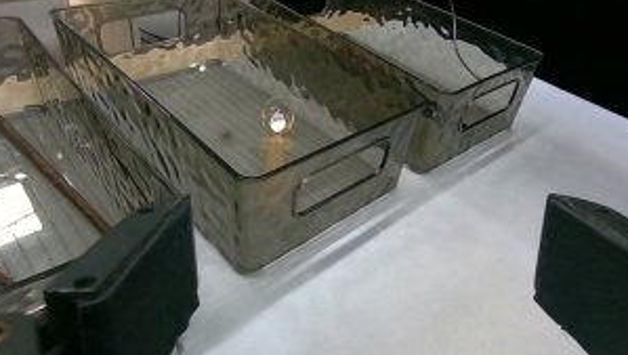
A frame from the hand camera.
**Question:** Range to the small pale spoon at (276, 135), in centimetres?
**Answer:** 37.6cm

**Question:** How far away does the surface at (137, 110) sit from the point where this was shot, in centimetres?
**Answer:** 29.8cm

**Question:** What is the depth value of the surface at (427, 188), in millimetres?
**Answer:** 361mm

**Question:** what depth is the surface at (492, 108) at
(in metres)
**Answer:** 0.391m

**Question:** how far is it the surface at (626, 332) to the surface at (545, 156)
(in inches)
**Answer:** 15.1in

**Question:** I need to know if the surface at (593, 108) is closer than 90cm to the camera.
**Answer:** Yes

